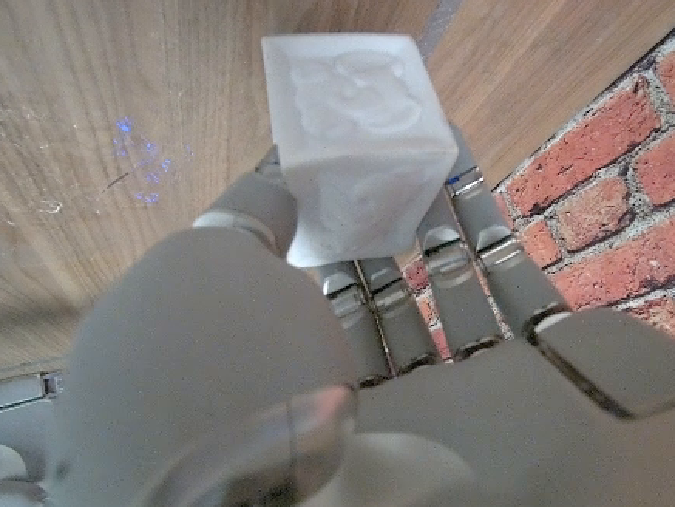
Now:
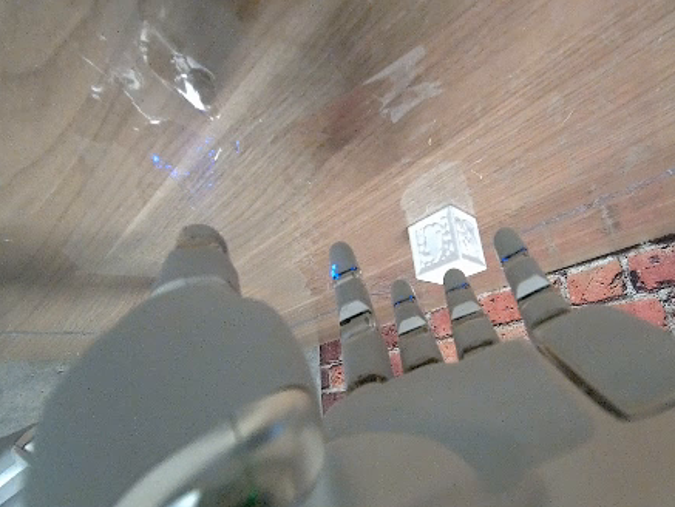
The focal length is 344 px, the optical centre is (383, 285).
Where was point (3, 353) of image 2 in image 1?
hidden
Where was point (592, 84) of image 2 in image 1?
out of view
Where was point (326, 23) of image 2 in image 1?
out of view
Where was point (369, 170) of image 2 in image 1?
out of view
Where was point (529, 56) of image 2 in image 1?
out of view
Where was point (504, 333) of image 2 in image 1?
[567, 210]
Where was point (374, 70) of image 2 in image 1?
out of view
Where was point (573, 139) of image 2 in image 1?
out of view
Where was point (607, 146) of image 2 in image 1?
out of view
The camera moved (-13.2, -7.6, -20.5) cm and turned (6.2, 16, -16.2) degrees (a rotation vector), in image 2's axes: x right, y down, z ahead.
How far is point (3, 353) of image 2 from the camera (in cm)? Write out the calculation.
Match in image 1: hidden, so can't triangulate
Estimated depth: about 55.1 cm
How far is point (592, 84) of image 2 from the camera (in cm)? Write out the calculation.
Match in image 1: out of view, so can't triangulate
Estimated depth: about 21.0 cm
